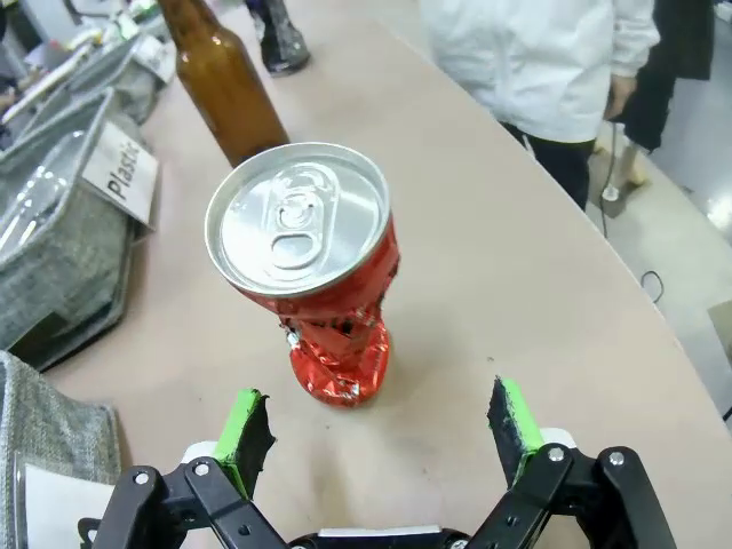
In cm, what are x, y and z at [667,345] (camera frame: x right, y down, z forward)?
(15.2, 3.1, 17.1)

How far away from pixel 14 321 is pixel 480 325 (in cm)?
31.0

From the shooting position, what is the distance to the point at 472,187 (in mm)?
263

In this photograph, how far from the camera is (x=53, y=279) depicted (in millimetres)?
221

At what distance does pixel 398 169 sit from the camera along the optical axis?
290 millimetres

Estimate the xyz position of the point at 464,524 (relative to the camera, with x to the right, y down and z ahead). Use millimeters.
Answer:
(42, 103, 155)

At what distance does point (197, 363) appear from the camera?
23.8 centimetres

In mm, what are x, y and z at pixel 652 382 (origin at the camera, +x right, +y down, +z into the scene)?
(138, 48, 164)

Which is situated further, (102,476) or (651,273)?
(651,273)

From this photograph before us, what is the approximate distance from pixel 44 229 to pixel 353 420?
220 millimetres

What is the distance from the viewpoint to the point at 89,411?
0.675 ft

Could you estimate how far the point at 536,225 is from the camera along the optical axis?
233 millimetres

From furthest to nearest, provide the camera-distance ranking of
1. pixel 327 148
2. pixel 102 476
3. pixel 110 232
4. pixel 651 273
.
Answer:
pixel 651 273 > pixel 110 232 > pixel 102 476 > pixel 327 148

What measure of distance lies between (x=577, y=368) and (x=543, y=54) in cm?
52.6

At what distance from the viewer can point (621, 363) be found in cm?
17.4

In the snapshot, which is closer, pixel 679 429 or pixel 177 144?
pixel 679 429

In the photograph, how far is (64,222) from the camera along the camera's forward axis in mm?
218

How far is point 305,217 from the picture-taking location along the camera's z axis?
0.355 feet

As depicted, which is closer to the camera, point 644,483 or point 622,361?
point 644,483

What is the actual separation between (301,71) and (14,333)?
0.392m

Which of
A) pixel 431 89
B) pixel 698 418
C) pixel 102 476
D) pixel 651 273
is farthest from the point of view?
pixel 651 273

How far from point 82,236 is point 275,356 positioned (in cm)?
16.1

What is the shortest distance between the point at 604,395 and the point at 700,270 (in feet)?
4.418
